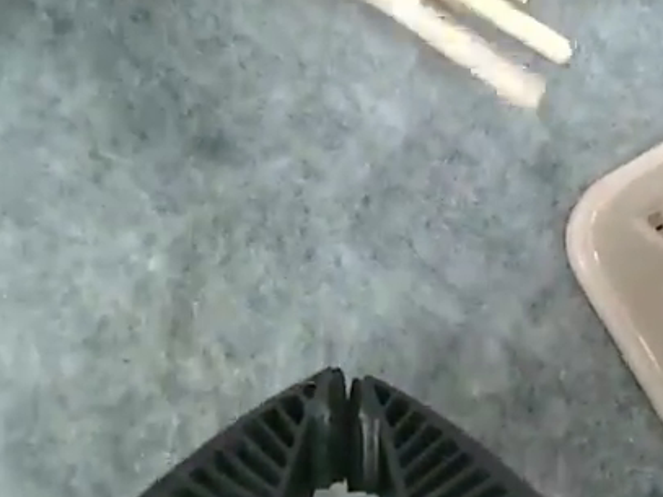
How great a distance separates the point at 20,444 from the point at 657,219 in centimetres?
13.7

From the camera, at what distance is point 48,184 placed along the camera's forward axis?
0.166 meters

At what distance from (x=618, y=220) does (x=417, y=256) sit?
0.151 feet

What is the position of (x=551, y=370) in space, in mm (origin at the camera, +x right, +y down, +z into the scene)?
(52, 29, 173)

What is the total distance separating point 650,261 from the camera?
15.2 cm

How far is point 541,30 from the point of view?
190 millimetres

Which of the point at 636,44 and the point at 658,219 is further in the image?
the point at 636,44

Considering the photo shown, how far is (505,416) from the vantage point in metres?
0.169

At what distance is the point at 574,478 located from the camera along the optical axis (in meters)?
0.168

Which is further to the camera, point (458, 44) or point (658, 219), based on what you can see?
point (458, 44)

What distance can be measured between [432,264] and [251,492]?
8.6cm

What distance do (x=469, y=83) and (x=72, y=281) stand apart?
10.4 centimetres

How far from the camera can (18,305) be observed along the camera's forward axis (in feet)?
0.524

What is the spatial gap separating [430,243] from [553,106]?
0.162ft

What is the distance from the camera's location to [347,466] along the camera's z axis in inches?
4.80

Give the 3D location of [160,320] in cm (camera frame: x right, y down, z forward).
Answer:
(-3.7, 1.6, 16.3)

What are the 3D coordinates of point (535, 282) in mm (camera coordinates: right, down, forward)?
(49, 8, 176)

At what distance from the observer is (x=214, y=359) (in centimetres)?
16.3

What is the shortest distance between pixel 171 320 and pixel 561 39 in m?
0.121

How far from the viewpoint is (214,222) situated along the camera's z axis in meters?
0.169
